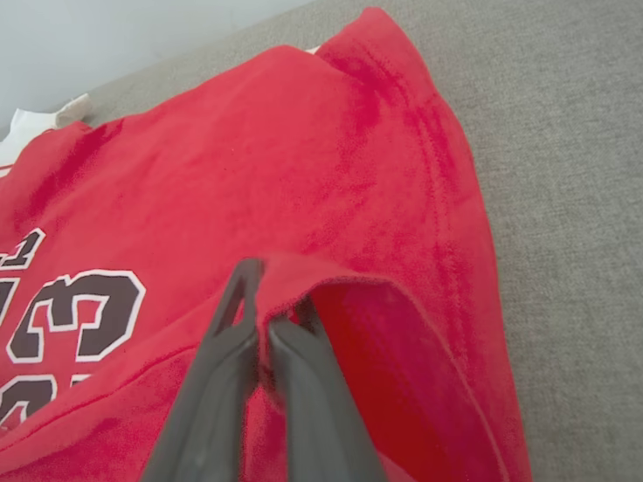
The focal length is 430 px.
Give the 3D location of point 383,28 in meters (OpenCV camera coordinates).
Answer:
(0.028, -0.097, 0.203)

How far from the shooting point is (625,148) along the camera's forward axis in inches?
6.31

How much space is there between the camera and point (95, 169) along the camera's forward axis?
0.821 feet

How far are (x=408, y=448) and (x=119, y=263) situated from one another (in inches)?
5.96

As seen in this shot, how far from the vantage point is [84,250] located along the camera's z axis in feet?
0.695

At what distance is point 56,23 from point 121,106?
0.261 metres

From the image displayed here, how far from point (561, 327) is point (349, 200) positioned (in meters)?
0.088

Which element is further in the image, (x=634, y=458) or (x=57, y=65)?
(x=57, y=65)

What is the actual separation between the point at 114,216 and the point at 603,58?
0.773 feet

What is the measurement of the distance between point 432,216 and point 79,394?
0.151m

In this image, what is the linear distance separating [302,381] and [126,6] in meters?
0.507

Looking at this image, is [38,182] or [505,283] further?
[38,182]

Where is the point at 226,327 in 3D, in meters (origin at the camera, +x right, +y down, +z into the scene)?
(-0.019, 0.017, 0.084)

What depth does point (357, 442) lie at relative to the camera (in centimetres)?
6.0

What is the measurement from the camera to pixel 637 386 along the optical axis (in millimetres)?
122

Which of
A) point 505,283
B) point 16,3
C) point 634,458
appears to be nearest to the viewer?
point 634,458

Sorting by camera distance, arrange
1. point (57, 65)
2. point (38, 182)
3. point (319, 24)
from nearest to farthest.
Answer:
point (38, 182) → point (319, 24) → point (57, 65)

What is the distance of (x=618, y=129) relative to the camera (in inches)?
6.49

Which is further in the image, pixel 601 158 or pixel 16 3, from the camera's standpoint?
pixel 16 3

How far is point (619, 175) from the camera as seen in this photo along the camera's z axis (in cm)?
15.5

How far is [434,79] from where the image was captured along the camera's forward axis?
0.686 ft

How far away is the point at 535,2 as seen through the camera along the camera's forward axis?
218mm

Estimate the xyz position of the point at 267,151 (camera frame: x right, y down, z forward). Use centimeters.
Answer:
(-2.6, -4.3, 20.6)
